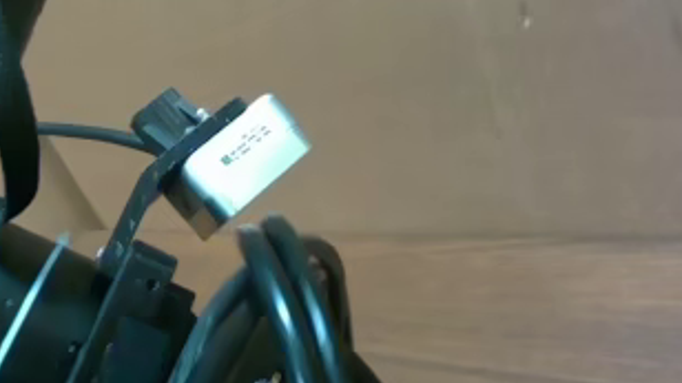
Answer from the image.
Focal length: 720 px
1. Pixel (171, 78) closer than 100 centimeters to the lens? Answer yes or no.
yes
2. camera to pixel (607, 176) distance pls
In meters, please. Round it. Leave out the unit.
0.66
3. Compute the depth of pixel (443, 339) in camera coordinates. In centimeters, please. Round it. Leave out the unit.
66
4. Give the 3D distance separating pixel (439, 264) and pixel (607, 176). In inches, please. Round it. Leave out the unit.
7
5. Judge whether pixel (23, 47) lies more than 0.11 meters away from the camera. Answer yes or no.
yes
